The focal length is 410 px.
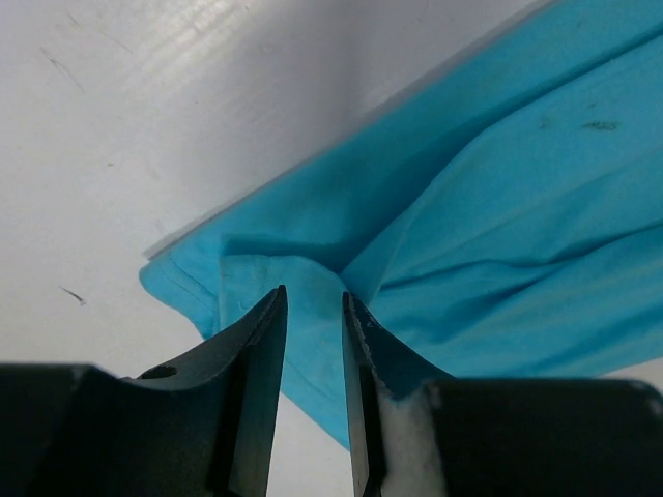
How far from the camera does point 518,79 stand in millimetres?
135

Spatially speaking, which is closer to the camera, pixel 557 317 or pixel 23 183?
pixel 23 183

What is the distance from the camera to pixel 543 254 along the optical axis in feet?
0.585

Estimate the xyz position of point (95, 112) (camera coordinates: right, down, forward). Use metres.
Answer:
(-0.083, -0.049, 0.143)

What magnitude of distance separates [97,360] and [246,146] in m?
0.156

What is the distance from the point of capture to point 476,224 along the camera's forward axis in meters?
0.165

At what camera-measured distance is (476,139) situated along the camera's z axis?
0.480 ft

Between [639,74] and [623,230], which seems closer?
[639,74]

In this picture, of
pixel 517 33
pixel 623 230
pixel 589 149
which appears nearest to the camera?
pixel 517 33

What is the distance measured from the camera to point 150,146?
151mm

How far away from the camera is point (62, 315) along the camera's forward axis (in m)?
0.201

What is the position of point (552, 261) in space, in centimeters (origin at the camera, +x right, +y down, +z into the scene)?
(10.0, 0.5, 18.0)

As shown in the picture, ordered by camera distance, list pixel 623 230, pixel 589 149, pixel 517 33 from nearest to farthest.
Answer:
pixel 517 33 → pixel 589 149 → pixel 623 230

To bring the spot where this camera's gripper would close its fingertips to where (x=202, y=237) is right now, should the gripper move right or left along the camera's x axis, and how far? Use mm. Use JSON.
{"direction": "left", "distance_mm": 47}

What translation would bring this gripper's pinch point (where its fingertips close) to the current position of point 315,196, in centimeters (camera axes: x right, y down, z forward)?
(0.0, -4.0, 1.3)

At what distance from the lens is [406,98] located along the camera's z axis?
0.142 m

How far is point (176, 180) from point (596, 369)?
0.231m

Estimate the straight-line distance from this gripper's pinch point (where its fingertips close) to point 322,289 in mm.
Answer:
33

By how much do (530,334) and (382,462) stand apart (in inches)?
6.73

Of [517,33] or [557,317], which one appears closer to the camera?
[517,33]

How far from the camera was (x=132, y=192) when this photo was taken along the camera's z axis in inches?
6.37

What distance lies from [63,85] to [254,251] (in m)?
0.090

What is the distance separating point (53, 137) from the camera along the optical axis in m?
0.148

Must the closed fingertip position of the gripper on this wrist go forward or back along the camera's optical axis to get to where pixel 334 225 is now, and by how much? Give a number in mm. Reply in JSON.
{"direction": "forward", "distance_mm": 21}

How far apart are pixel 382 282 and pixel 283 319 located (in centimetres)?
5.5

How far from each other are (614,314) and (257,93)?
7.57 inches

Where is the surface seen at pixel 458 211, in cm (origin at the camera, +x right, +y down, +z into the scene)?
(5.2, -1.6, 16.3)
